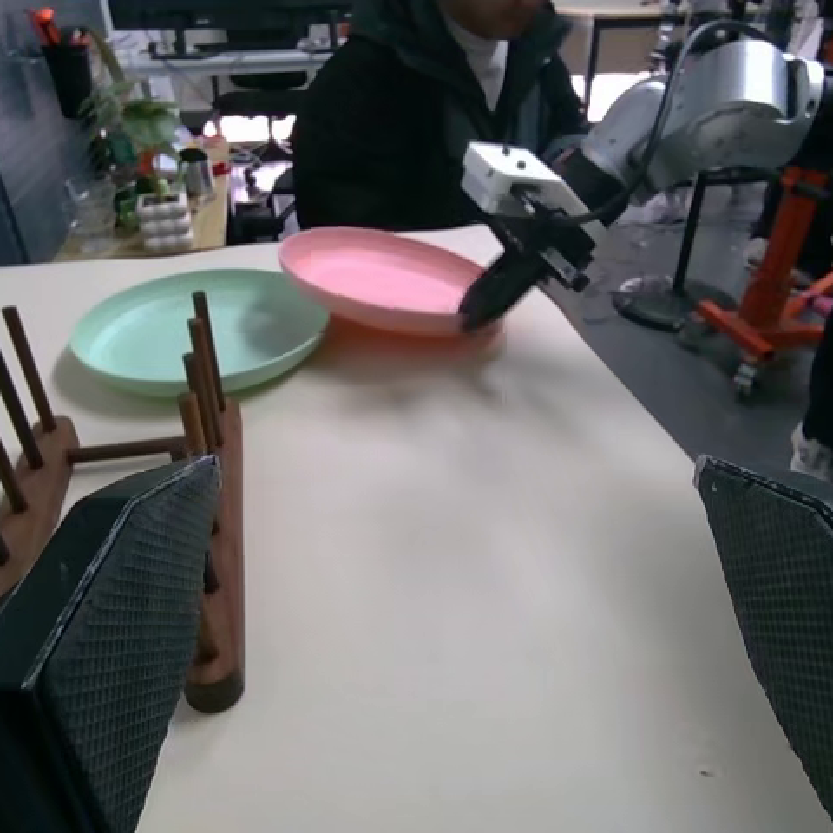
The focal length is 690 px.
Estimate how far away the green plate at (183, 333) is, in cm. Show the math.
Actual size ≈ 18.9 cm
Edge pixels: (71, 341), (327, 323)
Size in pixels = √((327 − 71)² + (341 − 323)²) = 257 px
Depth = focal length × actual size / size in pixels = 690 × 18.9 / 257 = 50.7 cm
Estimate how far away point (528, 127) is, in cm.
112.3
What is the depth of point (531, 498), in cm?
37.8
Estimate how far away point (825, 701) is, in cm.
7.3
